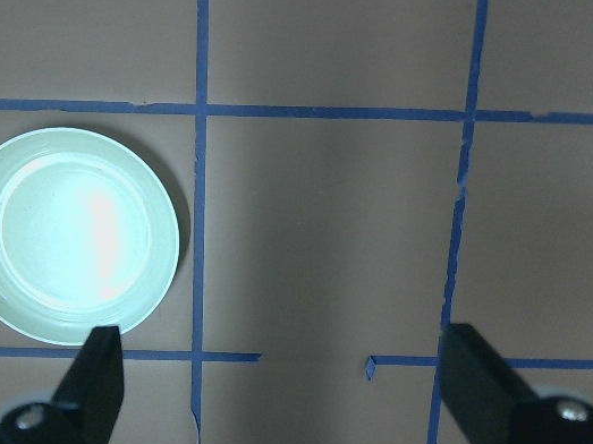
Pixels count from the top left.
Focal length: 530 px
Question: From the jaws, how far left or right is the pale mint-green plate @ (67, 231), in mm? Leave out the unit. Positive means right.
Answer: -179

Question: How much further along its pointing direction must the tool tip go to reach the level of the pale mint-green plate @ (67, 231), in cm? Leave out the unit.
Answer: 32.3

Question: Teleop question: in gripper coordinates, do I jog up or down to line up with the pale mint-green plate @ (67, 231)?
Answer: down

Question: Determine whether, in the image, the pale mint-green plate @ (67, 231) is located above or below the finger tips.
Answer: above

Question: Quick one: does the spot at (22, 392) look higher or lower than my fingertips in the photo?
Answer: lower

